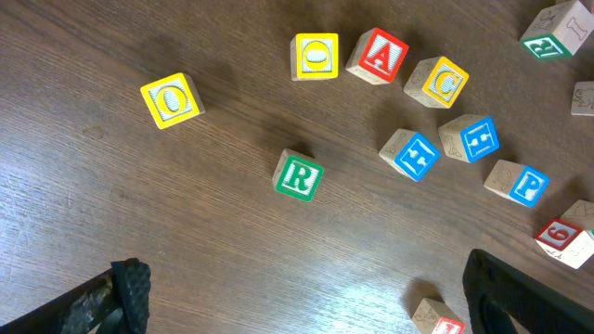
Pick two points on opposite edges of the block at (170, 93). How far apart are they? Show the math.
Physical size ≈ 3.0 cm
Edges: (164, 78), (181, 121)
Apparent size = √((181 − 164)² + (121 − 78)²) = 46 px
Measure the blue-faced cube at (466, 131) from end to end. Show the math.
Physical size ≈ 4.3 cm
Edges: (462, 115), (476, 161)
Apparent size = √((476 − 462)² + (161 − 115)²) = 48 px
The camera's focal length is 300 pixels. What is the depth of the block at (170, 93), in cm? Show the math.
Depth = focal length × physical size / apparent size = 300 × 3.0 / 46 = 19.6 cm
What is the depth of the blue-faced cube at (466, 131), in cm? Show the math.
Depth = focal length × physical size / apparent size = 300 × 4.3 / 48 = 26.9 cm
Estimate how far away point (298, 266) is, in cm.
28.1
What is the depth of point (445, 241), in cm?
30.0
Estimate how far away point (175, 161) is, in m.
0.243
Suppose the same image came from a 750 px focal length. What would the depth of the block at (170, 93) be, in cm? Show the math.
Depth = focal length × physical size / apparent size = 750 × 3.0 / 46 = 48.9 cm
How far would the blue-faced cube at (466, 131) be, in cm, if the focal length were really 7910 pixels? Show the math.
Depth = focal length × physical size / apparent size = 7910 × 4.3 / 48 = 708.6 cm
